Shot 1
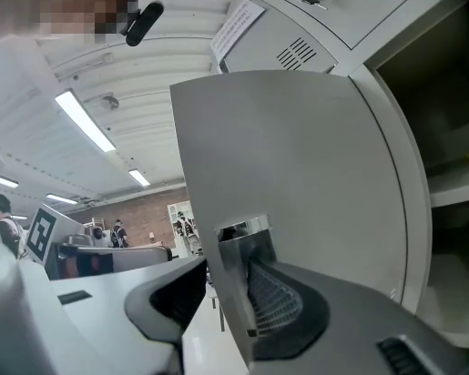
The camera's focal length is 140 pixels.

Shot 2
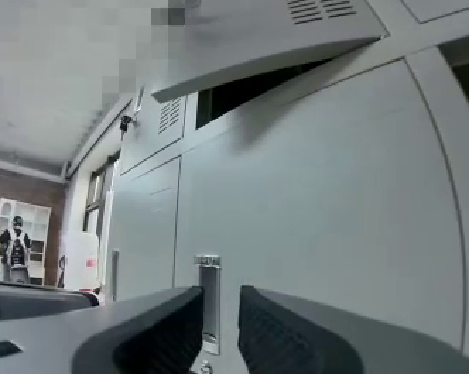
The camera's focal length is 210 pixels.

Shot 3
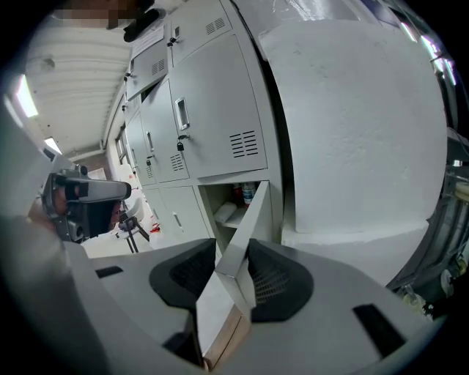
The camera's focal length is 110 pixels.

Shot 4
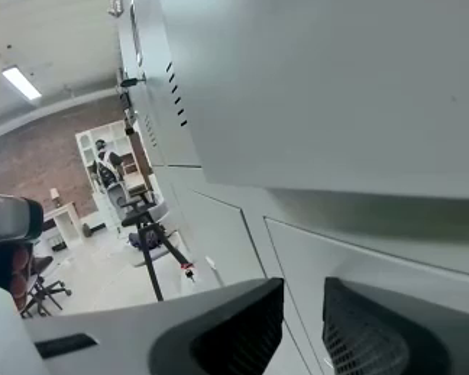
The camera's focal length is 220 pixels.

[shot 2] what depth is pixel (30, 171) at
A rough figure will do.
306 centimeters
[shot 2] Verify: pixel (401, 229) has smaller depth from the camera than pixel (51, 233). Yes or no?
Yes
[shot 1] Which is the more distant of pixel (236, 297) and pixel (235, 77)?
Pixel (235, 77)
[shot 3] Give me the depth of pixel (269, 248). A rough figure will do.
8 centimeters
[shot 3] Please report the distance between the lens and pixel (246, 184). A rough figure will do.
51 centimeters
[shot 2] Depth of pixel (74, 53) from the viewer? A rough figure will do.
151 centimeters
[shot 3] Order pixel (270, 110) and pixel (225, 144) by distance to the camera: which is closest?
Pixel (270, 110)
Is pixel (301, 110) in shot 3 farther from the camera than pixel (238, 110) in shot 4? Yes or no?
Yes
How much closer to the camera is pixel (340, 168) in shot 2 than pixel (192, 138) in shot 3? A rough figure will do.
16 centimeters
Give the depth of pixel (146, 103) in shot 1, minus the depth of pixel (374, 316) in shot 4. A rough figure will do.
150 centimeters
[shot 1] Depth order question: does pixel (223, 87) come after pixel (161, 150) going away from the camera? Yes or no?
No
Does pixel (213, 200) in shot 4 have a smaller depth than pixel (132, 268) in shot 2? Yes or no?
Yes
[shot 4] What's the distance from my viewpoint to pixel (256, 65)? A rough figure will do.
6 centimeters
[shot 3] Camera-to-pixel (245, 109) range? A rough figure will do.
25 centimeters
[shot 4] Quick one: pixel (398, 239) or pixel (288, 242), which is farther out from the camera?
Pixel (288, 242)
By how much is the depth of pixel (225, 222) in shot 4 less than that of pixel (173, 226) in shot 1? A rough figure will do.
412 centimeters
